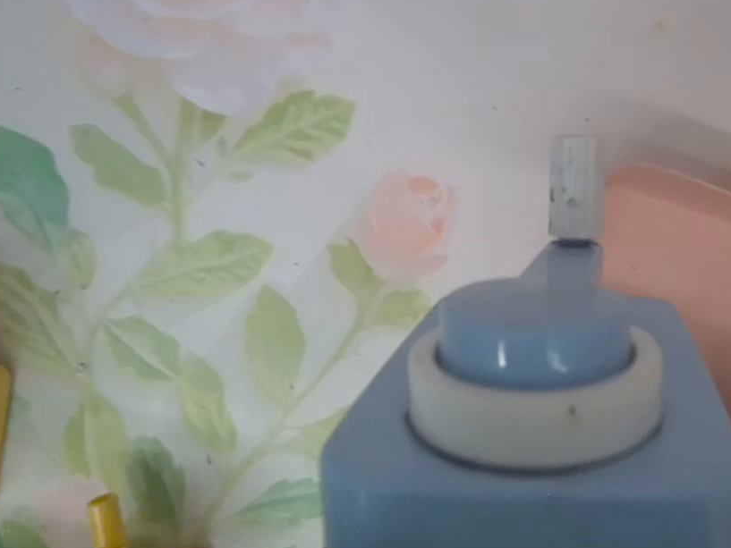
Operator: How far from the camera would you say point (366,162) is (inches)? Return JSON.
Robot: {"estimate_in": 11}
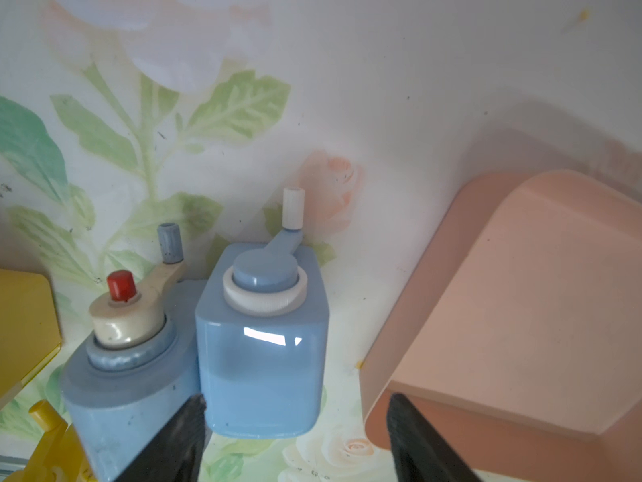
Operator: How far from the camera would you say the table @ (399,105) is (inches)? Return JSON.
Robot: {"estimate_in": 6}
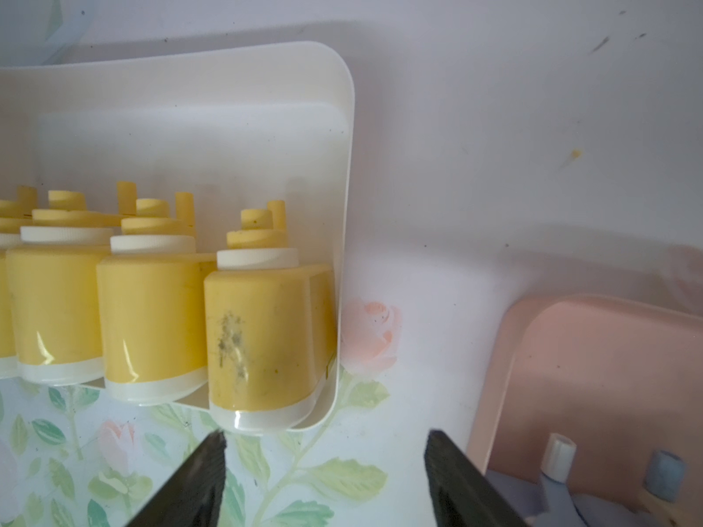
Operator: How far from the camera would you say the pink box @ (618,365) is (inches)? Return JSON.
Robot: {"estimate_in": 7}
